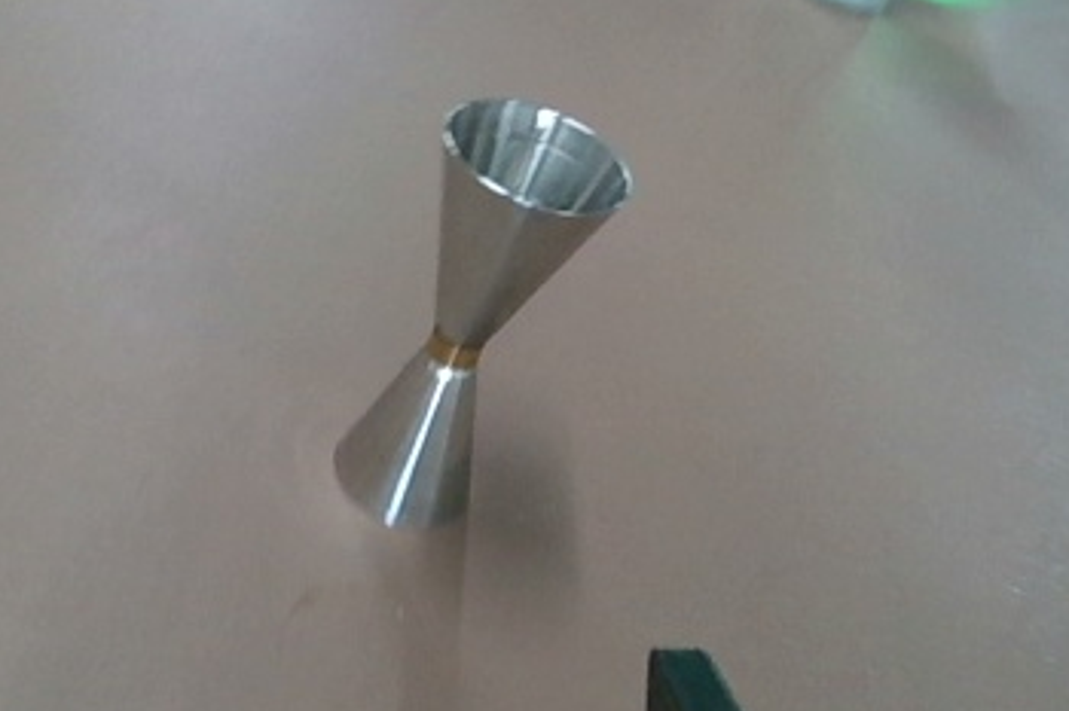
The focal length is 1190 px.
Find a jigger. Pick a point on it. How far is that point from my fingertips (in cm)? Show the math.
Where the fingertips would meet: at (301, 671), depth ≈ 16.4 cm
Jigger: at (532, 181), depth ≈ 30.0 cm
Forward = object depth − fingertip depth = 30.0 − 16.4 = 13.6 cm
Right of the fingertips ≈ 5.0 cm
Down from the fingertips ≈ -7.3 cm
Straight-line distance = √(forward² + right² + down²) = √(13.6² + 5.0² + (-7.3)²) = 16.2 cm
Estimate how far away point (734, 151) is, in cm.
58.1
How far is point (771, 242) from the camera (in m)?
0.517
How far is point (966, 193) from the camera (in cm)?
61.4
